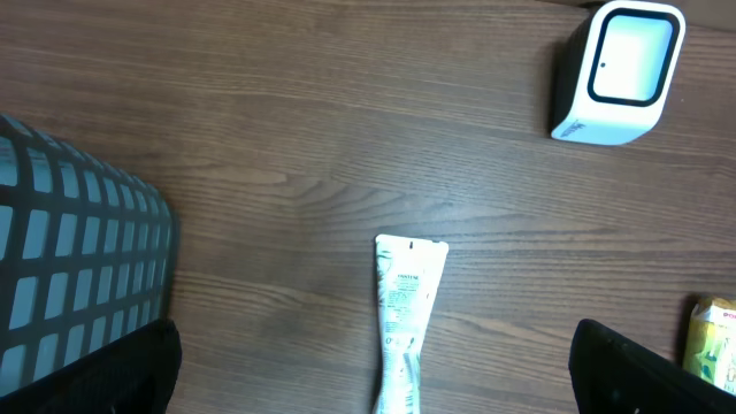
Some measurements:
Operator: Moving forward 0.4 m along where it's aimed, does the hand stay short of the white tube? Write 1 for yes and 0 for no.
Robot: 0
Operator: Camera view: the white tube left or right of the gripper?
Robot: Going by the photo, right.
